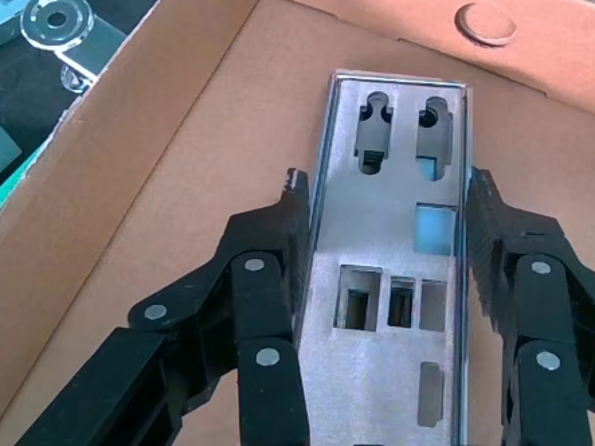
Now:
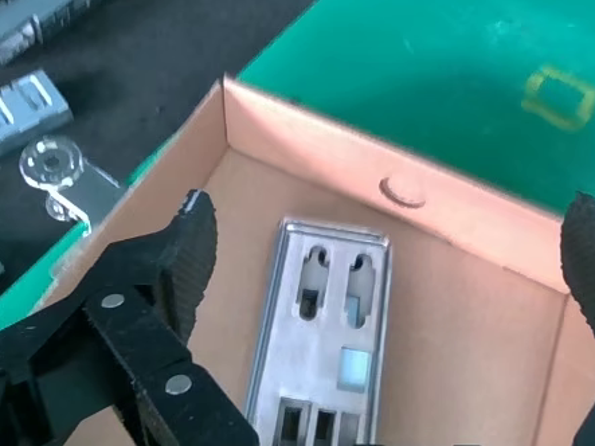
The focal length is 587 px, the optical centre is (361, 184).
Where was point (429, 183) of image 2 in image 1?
[522, 6]
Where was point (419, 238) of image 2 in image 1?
[506, 87]
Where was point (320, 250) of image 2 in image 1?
[381, 97]
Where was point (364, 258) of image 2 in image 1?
[437, 103]
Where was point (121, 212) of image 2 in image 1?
[129, 52]
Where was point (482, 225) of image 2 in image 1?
[593, 59]
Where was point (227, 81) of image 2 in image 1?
out of view
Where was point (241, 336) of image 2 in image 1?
hidden
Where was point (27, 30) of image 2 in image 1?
out of view
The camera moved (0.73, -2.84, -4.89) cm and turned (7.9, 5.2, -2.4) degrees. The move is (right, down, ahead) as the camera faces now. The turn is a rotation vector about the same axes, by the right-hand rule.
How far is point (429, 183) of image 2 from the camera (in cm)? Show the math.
In image 1: (522, 6)
Lens distortion: small
Corrected for the turn = (522, 6) rotated by (-7.9, -5.2, 2.4) degrees = (467, 99)
Shift in y = 99 − 183 = -84 px
Pixels from centre = 99 − 184 = -85 px
Depth = (focal length × move down − pixels from centre × move ahead) / shift = (587 × (-2.84) − (-85) × (-4.89)) / (-84) = (-1667.08 − 415.65) / (-84) = -2082.73 / (-84) = 24.8 cm
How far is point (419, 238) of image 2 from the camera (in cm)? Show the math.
In image 1: (506, 87)
Lens distortion: small
Corrected for the turn = (506, 87) rotated by (-7.9, -5.2, 2.4) degrees = (451, 175)
Shift in y = 175 − 238 = -63 px
Pixels from centre = 175 − 184 = -9 px
Depth = (focal length × move down − pixels from centre × move ahead) / shift = (587 × (-2.84) − (-9) × (-4.89)) / (-63) = (-1667.08 − 44.01) / (-63) = -1711.09 / (-63) = 27.2 cm
